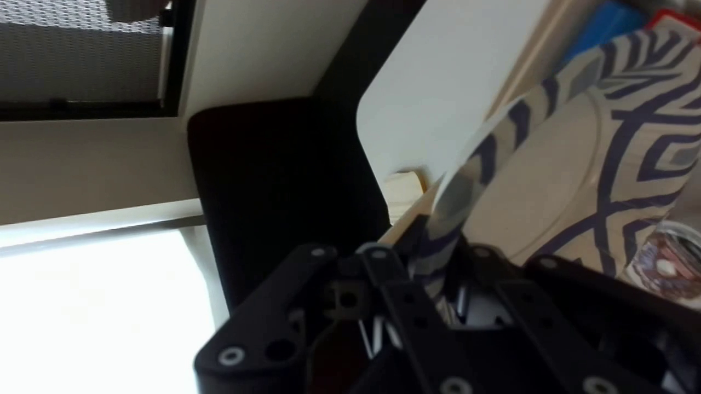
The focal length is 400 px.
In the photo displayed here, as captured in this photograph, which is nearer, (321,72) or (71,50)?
(71,50)

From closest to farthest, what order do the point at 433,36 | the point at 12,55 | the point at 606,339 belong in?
the point at 606,339 → the point at 433,36 → the point at 12,55

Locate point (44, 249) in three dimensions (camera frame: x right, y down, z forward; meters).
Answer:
(-0.723, 0.120, 0.938)

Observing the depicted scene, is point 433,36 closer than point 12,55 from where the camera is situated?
Yes

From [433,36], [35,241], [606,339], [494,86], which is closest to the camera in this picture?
[606,339]

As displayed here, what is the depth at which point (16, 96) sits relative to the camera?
2.917 ft

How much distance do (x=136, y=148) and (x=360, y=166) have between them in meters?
0.56

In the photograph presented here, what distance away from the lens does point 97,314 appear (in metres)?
0.94

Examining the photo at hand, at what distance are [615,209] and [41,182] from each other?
106.9 centimetres

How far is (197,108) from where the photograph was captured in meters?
1.07

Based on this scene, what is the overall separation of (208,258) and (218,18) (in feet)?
1.97

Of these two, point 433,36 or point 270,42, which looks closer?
point 433,36

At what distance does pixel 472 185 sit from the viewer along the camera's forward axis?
0.12 metres

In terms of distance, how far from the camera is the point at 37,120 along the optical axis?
93.1 cm

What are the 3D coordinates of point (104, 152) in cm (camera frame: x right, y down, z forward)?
(-60.2, -11.0, 96.9)

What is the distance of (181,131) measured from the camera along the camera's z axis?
1074mm

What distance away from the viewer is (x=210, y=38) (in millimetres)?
884

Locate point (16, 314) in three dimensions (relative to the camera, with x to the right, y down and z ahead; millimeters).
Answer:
(-732, 253, 873)

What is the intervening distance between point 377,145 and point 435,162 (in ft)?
0.34

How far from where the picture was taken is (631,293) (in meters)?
0.11

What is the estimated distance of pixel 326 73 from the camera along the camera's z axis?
1.10 metres

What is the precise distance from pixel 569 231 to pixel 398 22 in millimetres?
734

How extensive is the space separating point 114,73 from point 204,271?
20.73 inches
